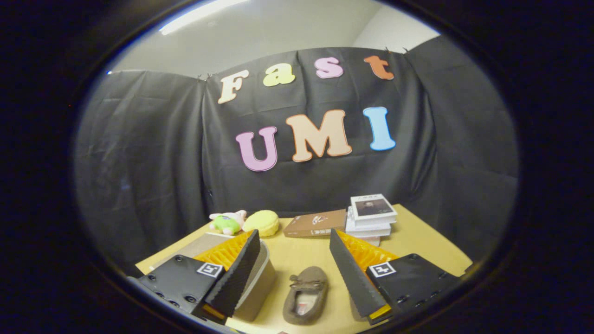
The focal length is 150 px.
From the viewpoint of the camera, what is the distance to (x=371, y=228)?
45.4cm

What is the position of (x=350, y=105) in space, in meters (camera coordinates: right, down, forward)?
(0.303, -0.470, 0.798)

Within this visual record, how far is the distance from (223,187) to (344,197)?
2.815 feet

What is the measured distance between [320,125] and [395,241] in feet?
2.547

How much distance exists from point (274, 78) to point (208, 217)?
1.320 metres

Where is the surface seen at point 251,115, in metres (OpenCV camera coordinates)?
(-0.323, -0.438, 0.912)

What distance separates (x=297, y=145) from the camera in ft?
2.939

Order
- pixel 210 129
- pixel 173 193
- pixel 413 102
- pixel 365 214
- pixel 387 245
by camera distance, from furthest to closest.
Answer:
pixel 210 129, pixel 173 193, pixel 413 102, pixel 365 214, pixel 387 245

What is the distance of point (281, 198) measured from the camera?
968 millimetres

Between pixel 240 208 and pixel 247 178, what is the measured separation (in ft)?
0.885

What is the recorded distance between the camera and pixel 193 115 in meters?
0.924

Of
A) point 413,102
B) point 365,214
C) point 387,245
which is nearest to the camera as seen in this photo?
point 387,245

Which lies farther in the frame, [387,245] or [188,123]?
[188,123]

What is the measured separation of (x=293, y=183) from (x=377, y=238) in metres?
0.624

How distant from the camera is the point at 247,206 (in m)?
1.017

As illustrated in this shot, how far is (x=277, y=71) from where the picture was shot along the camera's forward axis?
0.824 meters

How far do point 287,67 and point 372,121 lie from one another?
28.27 inches

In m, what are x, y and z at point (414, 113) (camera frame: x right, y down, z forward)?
(0.739, -0.439, 0.703)

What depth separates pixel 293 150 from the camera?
903 mm

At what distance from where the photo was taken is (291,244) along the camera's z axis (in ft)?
1.763

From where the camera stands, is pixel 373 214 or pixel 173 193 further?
pixel 173 193

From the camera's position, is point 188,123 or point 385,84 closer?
point 385,84

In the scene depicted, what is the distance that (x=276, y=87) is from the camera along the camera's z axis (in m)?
0.848
